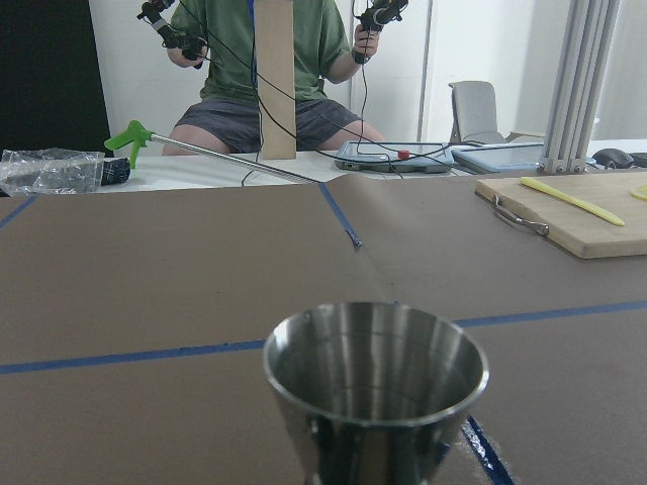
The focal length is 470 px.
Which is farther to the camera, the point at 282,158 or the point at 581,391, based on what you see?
the point at 282,158

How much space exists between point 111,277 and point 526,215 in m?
0.458

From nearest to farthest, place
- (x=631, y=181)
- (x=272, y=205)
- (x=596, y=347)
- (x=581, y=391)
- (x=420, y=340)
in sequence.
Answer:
(x=420, y=340)
(x=581, y=391)
(x=596, y=347)
(x=272, y=205)
(x=631, y=181)

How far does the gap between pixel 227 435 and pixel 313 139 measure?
1.397 metres

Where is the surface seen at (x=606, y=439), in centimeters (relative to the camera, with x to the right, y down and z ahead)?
(15.5, 10.7, 25.8)

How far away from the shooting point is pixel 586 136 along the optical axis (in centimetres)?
72.5

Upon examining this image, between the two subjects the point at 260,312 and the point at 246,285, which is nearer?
the point at 260,312

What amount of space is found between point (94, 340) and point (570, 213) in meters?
0.505

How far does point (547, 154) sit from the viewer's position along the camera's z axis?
73.8 cm

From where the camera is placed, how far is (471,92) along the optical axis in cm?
217.4

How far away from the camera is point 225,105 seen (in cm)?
151.1

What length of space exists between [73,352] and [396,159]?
0.948 meters

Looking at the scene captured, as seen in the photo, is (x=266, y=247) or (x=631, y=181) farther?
(x=631, y=181)

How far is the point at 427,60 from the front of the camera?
258.2 centimetres

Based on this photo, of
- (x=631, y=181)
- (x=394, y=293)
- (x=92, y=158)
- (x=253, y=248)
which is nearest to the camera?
(x=394, y=293)

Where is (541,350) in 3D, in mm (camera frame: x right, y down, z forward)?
(154, 74, 332)

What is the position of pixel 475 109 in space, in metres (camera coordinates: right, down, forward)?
(0.713, -0.638, 2.211)

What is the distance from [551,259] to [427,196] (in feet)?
0.714

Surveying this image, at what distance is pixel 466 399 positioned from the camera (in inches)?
6.33

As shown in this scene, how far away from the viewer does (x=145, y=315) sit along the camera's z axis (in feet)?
1.226

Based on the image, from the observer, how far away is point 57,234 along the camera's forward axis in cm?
52.4

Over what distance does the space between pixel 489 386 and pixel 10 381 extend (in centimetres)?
30.6

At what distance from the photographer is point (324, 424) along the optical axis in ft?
0.508
